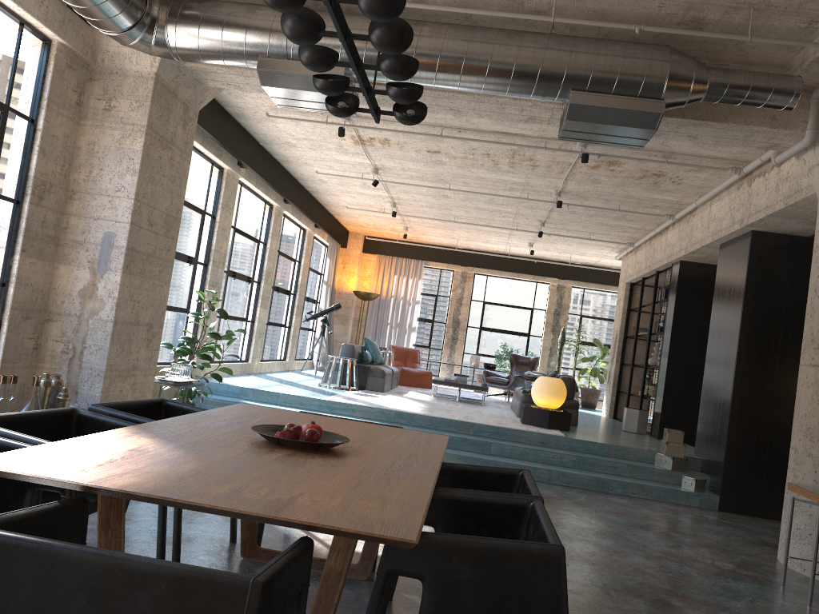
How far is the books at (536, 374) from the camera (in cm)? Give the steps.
Edges: (524, 375), (551, 375)
Real size: about 48.5 cm
Size in the image = 551 - 524 = 27 px
Focal length: about 710 px
Depth = focal length * real size / size in the image = 710 * 48.5 / 27 = 1275.4 cm
